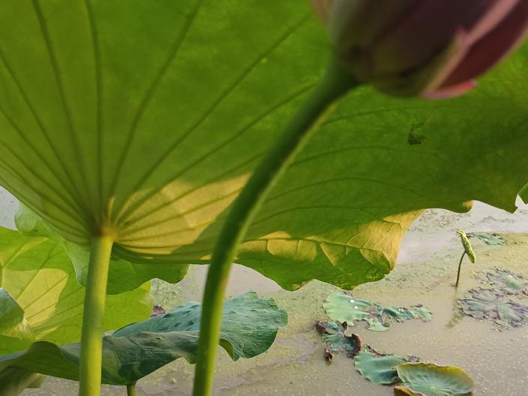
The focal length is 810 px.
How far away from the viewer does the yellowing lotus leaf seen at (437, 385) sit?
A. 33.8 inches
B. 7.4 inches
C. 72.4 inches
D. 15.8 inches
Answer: C
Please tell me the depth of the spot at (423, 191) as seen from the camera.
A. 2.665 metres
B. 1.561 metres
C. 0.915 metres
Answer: C
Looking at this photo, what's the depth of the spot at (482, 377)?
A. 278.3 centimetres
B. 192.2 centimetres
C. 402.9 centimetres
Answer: B
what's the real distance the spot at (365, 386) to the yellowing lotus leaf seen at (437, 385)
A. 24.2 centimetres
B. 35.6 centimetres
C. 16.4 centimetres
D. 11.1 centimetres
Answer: C
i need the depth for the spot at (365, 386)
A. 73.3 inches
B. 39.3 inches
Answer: A
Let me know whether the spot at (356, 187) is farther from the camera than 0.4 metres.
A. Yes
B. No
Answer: A
